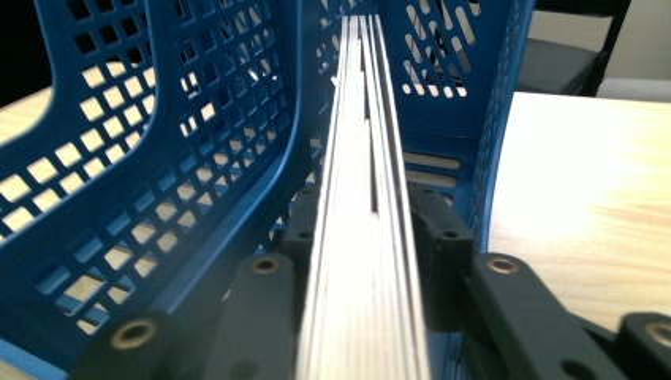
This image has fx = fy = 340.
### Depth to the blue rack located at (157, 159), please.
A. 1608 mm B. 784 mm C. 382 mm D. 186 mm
D. 186 mm

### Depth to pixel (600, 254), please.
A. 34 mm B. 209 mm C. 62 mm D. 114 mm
B. 209 mm

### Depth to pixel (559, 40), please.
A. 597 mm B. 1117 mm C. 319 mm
B. 1117 mm

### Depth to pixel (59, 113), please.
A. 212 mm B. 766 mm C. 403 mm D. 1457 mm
A. 212 mm

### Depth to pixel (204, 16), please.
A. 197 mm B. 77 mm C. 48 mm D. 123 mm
A. 197 mm

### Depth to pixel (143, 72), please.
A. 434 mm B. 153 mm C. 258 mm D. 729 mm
C. 258 mm

